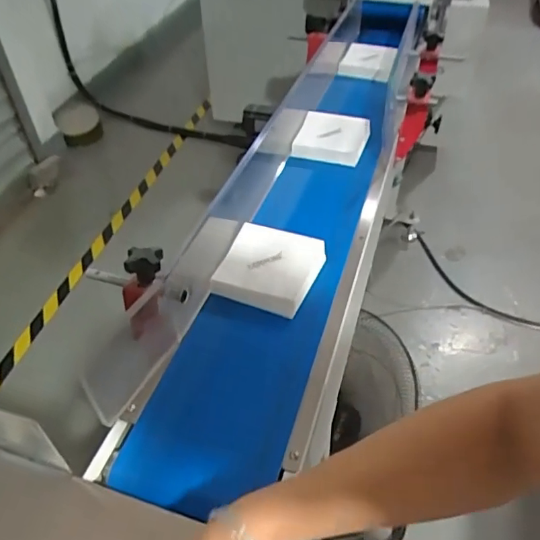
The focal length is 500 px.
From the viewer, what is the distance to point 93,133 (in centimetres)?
251.3

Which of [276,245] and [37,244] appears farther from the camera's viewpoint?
[37,244]

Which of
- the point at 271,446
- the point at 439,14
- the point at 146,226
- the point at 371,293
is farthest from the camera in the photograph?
the point at 146,226

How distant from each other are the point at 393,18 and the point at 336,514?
3.865ft

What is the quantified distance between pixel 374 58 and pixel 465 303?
3.164ft

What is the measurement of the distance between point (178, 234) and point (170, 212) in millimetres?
113

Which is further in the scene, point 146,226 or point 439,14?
point 146,226

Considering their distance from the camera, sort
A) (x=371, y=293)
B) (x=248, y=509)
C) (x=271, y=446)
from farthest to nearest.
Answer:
1. (x=371, y=293)
2. (x=271, y=446)
3. (x=248, y=509)

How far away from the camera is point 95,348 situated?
5.599 ft

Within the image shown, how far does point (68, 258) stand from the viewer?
2324 millimetres

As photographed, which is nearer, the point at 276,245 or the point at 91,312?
the point at 276,245

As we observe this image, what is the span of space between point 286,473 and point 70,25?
2.555 meters

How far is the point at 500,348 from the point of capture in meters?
1.608

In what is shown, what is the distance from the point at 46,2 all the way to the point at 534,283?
2.422 meters

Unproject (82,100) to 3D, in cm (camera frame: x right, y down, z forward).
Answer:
(-90.6, -81.9, 242.3)

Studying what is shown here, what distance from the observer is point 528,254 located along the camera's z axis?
193.0 centimetres

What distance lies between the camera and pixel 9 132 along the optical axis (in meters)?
2.055

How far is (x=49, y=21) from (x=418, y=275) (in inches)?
80.15

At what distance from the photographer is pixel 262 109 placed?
1.152 metres

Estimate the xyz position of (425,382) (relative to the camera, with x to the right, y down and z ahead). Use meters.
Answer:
(0.478, 0.346, 1.543)

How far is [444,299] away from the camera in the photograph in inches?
67.52

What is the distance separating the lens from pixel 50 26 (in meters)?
2.383

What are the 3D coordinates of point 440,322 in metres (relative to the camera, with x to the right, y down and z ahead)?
(0.561, 0.172, 1.655)
